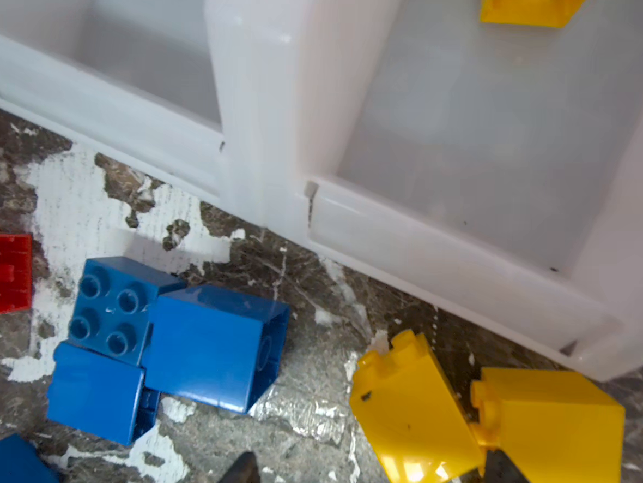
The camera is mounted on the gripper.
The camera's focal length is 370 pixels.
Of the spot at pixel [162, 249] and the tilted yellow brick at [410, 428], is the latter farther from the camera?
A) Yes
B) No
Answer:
B
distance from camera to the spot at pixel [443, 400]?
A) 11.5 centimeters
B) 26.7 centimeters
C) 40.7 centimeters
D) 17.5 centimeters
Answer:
A
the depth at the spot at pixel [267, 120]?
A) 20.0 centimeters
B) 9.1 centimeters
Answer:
B
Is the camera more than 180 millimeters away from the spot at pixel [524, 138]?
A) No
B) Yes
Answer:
A
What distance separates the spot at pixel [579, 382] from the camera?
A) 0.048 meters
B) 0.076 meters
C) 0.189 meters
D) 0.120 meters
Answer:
D
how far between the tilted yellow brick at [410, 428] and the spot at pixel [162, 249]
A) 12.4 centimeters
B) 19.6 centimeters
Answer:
A
